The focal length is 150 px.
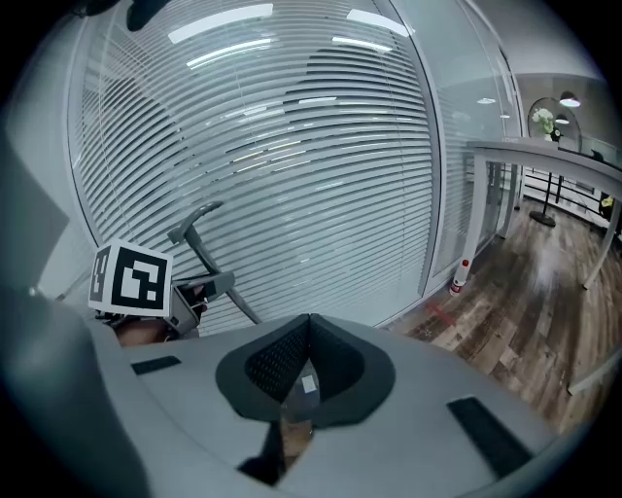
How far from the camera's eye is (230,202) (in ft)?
0.838

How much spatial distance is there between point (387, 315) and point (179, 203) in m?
0.801

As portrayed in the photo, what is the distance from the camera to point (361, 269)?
0.416 m

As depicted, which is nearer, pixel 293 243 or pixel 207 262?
pixel 207 262

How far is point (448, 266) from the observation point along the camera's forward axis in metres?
0.556

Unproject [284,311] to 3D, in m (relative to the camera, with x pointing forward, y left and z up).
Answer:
(0.404, 0.082, -0.190)

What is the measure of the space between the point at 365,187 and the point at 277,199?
202 mm

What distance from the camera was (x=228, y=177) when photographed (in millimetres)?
236

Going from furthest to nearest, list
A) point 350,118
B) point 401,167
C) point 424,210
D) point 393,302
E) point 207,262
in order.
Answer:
point 393,302 → point 424,210 → point 401,167 → point 350,118 → point 207,262

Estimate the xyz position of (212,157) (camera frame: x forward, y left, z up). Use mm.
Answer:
(212, 182, 163)

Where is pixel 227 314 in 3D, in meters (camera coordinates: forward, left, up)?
(0.363, 0.241, -0.194)

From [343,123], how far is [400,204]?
0.846 feet

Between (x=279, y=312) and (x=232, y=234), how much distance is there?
0.843 ft

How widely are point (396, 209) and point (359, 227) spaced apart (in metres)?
0.126

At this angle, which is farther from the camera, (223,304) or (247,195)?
(223,304)

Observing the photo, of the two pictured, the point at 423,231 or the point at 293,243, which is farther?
the point at 423,231

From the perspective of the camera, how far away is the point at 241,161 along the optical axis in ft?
0.759

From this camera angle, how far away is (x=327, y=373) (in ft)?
0.262

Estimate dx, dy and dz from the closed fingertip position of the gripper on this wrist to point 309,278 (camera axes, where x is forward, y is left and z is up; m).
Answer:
(0.270, 0.000, -0.030)

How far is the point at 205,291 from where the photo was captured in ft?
0.562

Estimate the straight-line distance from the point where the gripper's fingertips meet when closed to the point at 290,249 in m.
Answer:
0.232

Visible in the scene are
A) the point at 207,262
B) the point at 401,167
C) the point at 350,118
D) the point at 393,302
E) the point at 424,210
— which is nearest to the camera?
the point at 207,262

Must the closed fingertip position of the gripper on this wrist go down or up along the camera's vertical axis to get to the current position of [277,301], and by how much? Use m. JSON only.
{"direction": "down", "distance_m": 0.095}

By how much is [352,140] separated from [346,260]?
0.288 m

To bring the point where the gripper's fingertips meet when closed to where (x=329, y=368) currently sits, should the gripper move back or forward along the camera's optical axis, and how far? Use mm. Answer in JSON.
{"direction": "back", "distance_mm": 29}

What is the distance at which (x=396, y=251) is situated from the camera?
430 mm

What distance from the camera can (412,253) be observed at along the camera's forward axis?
46.3 centimetres
